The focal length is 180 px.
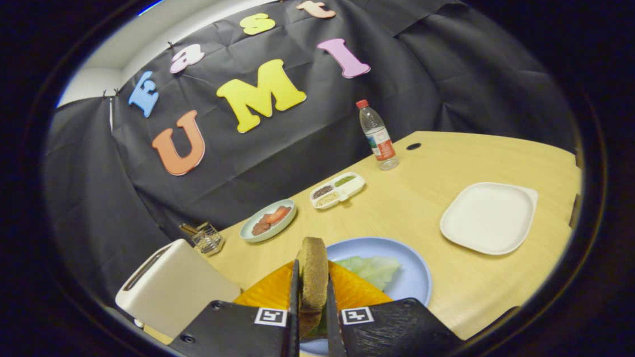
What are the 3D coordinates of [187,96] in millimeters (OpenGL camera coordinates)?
(-678, 500, -662)

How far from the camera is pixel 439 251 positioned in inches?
7.14

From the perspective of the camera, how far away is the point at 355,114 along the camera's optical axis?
2.636ft

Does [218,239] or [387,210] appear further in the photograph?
[218,239]

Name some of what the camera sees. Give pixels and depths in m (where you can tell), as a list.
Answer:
- light blue plate (414, 276): 0.153 m
- wooden table (444, 160): 0.397 m
- wire holder (207, 238)
- white toaster (174, 288)
- orange ridged plate (265, 295): 0.080 m
- empty white square tray (488, 217)

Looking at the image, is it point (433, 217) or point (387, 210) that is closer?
point (433, 217)

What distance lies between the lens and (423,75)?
706 millimetres

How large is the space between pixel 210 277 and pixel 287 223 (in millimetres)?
277

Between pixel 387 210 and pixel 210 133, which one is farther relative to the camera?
pixel 210 133

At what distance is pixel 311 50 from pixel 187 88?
2.268 feet

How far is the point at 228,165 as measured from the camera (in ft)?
2.531

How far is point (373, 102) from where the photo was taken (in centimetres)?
79.6

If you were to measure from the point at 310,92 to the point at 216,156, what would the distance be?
0.562m

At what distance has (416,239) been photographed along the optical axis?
0.750ft

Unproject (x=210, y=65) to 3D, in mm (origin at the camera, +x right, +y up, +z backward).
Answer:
(-565, 694, -641)

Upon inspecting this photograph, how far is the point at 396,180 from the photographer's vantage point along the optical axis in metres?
0.432

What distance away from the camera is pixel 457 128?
29.14 inches

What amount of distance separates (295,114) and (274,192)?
1.402 ft
